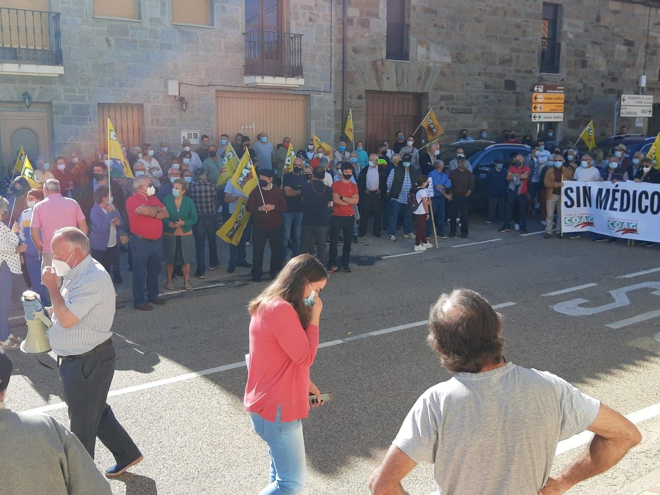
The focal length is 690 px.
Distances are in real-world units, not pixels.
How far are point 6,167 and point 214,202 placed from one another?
6114mm

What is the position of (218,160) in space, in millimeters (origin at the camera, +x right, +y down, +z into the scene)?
(-2504, -1945, 15314)

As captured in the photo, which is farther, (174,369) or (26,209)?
(26,209)

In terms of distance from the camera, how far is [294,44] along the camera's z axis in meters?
18.7

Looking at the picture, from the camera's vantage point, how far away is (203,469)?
16.2 ft

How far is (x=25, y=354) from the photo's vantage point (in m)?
7.61

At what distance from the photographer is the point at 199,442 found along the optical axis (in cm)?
538

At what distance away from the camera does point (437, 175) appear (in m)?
15.4

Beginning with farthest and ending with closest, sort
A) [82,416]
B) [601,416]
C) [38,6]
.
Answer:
[38,6], [82,416], [601,416]

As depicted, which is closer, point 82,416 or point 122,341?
point 82,416

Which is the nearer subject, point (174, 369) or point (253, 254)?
point (174, 369)

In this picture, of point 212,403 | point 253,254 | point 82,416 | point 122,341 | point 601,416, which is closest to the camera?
point 601,416

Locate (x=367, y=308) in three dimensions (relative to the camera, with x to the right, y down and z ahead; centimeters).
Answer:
(52, 84, 955)

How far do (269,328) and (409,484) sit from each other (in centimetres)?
191

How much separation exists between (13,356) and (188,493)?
385 centimetres

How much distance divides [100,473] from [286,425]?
1191 millimetres

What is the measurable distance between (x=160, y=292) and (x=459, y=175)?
7.77 metres

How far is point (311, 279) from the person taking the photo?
149 inches

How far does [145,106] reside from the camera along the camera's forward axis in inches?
646

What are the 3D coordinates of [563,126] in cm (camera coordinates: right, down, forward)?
(871, -450, 2589)

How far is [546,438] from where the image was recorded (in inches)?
99.8

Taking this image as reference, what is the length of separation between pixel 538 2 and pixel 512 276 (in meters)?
16.2

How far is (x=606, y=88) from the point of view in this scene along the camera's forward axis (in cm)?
2691
